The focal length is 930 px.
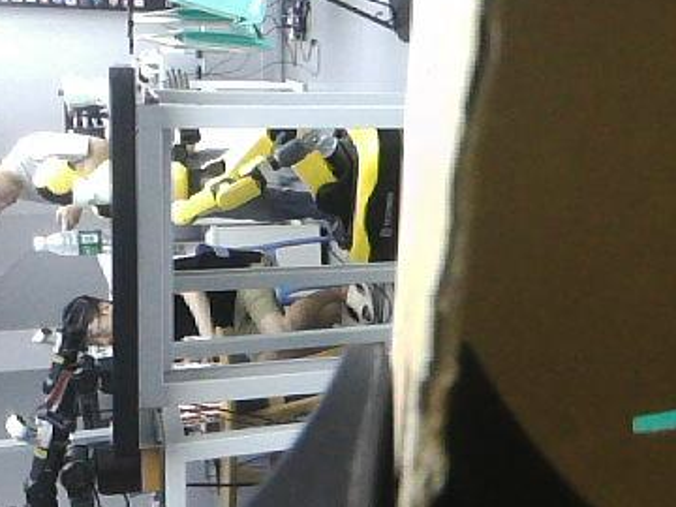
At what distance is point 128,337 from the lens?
1.992 metres

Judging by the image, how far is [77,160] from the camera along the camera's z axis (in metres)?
3.472

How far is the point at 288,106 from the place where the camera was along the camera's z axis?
6.542 ft

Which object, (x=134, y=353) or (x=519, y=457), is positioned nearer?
(x=519, y=457)

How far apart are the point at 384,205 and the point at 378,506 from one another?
3.513 m

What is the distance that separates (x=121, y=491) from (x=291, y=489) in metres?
2.087

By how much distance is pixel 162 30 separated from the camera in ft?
11.481

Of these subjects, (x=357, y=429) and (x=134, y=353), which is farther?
(x=134, y=353)

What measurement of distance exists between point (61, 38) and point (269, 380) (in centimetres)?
414.3

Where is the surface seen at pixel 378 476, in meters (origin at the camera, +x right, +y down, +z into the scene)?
(0.004, 0.021, 0.089)

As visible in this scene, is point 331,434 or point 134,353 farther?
point 134,353

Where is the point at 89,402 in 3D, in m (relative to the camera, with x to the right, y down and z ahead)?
(-0.590, 0.352, 2.320)

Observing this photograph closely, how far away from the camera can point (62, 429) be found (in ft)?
6.779

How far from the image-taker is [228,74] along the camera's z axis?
18.246 feet

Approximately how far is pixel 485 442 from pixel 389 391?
0.051ft

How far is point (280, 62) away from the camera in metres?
5.547

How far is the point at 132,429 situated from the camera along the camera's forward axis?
2.038m

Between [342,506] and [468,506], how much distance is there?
0.011 metres

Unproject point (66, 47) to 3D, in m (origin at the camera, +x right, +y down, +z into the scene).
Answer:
(-1.611, -1.232, 5.591)

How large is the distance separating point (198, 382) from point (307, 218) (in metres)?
1.578

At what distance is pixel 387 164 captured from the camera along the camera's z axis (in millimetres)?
3556
